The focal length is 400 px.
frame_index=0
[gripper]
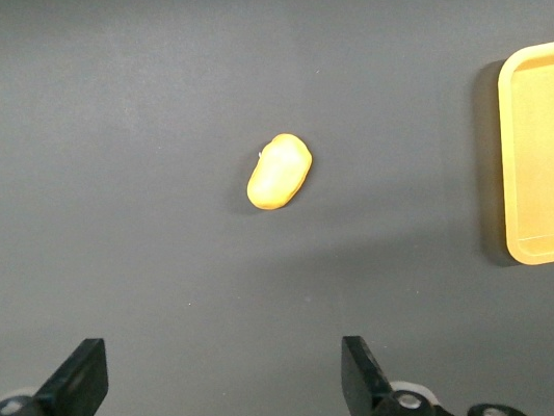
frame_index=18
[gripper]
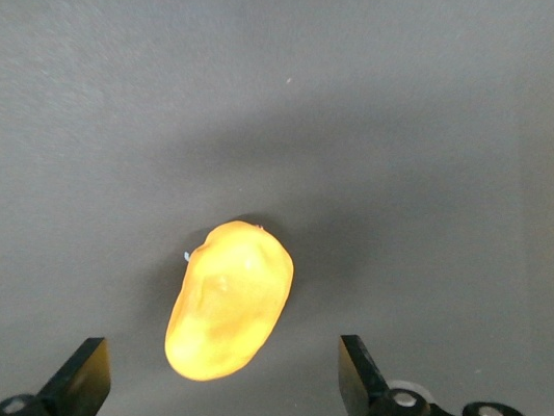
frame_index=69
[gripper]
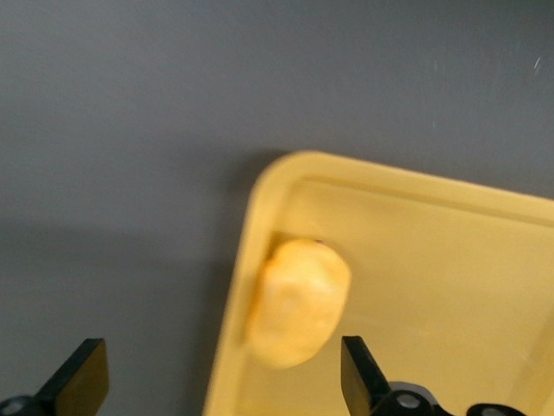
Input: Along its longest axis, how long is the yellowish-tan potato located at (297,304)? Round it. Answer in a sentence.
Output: The length of the yellowish-tan potato located at (297,304) is about 0.09 m.
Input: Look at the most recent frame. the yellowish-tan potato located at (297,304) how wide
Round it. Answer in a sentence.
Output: Width-wise, the yellowish-tan potato located at (297,304) comes in at 0.06 m.
